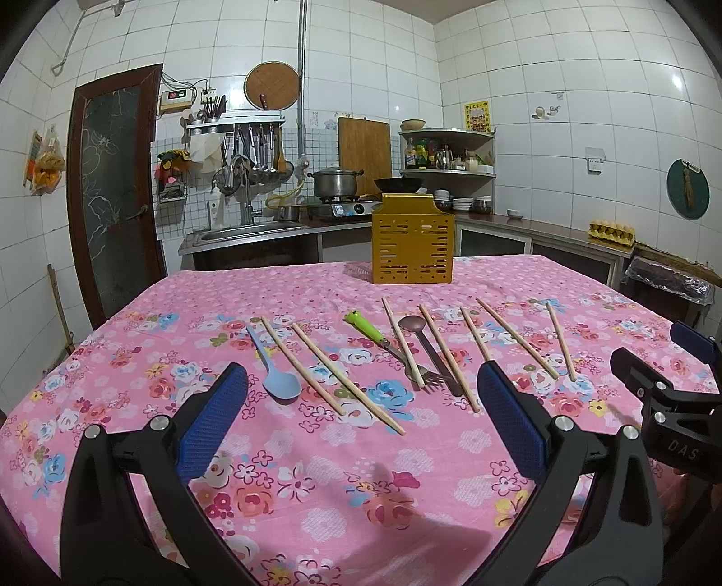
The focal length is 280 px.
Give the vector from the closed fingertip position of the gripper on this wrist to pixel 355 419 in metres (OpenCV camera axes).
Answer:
(-0.004, 0.071, 0.074)

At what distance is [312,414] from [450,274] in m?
0.387

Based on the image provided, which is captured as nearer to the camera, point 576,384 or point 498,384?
point 498,384

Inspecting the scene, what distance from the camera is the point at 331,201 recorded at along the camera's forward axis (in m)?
1.447

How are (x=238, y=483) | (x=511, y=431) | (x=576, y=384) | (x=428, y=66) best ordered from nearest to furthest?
(x=511, y=431) < (x=238, y=483) < (x=576, y=384) < (x=428, y=66)

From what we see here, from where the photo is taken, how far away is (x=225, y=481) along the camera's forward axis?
5.48 inches

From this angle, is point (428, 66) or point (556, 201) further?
point (428, 66)

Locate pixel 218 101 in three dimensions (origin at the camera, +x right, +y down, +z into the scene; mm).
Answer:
(-827, -1082, 1198)

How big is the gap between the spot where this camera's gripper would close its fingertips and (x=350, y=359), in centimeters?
16.4

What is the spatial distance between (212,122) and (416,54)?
183.4cm

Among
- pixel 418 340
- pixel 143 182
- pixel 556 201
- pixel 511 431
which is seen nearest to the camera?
pixel 511 431

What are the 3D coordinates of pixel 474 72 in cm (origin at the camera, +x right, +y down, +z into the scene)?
(94.7, -179.6, 166.3)

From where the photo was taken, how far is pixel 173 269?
138.6cm

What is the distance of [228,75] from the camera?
118.4 centimetres

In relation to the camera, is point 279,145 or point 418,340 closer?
point 418,340

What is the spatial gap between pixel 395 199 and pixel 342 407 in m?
0.428

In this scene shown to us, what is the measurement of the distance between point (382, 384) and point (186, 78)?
1.876m

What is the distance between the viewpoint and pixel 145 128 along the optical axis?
103.3 cm

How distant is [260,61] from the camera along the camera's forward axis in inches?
48.96

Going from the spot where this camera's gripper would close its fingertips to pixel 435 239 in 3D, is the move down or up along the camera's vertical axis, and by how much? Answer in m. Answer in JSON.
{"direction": "up", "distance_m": 0.122}

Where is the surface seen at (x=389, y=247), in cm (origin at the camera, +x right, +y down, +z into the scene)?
(5.1, -7.1, 49.5)

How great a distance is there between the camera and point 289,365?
0.909 feet

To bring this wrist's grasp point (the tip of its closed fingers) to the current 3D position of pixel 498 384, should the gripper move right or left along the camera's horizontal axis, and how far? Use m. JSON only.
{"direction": "right", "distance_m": 0.050}

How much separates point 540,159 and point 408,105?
3.695ft

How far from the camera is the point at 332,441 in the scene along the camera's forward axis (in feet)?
0.601

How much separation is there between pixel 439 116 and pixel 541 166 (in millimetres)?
1055

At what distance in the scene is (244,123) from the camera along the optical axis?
50.50 inches
